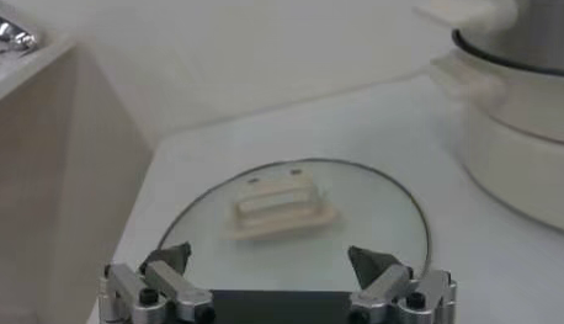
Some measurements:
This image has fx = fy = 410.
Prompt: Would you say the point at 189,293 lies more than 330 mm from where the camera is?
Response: No.

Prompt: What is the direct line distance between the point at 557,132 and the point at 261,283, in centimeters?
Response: Approximately 27.0 cm.

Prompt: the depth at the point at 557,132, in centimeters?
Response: 31.3 cm.

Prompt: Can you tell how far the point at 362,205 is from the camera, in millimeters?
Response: I'd estimate 440 mm.

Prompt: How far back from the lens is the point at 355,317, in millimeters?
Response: Estimated at 154 mm.

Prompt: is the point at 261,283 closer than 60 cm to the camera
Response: Yes.

